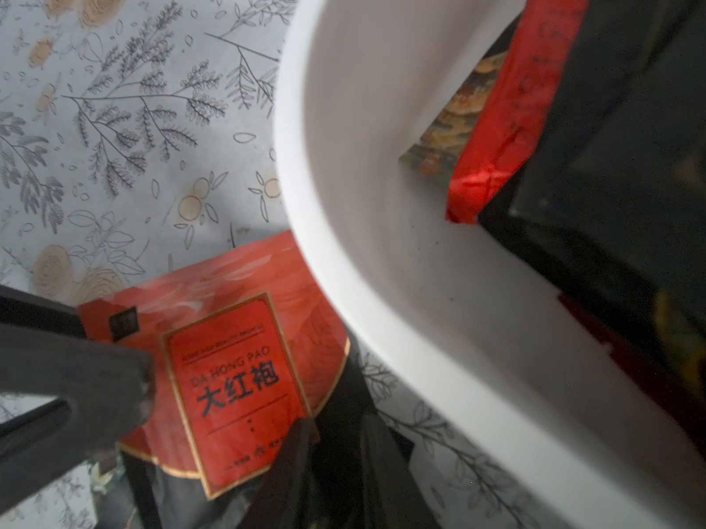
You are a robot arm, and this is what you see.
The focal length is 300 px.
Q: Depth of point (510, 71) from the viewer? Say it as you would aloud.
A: Eight centimetres
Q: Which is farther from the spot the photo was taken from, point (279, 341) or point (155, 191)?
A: Point (155, 191)
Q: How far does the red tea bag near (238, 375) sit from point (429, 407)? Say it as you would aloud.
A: Six centimetres
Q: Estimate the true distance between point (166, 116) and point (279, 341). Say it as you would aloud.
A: Thirteen centimetres
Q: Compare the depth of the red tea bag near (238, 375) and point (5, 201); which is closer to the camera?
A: The red tea bag near (238, 375)
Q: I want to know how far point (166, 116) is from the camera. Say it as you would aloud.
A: Fifteen centimetres
